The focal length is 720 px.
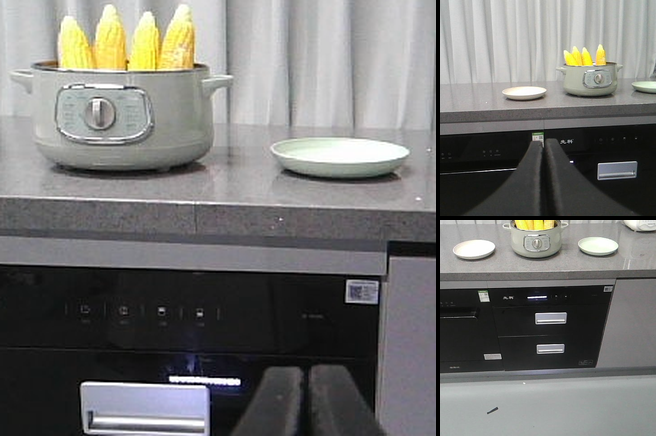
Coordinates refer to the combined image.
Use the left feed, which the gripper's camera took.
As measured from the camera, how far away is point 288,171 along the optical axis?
99.2cm

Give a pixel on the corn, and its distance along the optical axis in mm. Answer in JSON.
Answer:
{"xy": [145, 46], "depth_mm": 1082}

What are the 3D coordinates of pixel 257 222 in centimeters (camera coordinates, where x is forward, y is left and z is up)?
(82.4, -4.5, -0.5)

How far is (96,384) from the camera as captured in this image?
93.0cm

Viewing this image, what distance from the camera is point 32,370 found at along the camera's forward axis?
3.073 feet

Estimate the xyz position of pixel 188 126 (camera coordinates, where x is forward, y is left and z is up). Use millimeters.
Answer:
(965, 37, 120)

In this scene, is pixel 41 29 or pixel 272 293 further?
pixel 41 29

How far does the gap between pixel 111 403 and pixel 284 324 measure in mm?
250

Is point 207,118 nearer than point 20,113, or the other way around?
point 207,118

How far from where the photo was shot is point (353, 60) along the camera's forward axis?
1.369 metres

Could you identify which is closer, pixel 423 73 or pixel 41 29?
pixel 423 73

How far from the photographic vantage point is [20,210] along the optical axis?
866mm

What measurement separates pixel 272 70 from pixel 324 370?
4.335 feet

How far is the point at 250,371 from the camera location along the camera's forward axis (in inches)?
35.25

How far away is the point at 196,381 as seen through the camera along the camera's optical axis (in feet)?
2.986

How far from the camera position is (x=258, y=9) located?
138.4cm

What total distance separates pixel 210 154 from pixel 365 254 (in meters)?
0.374

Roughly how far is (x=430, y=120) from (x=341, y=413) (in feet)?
4.468
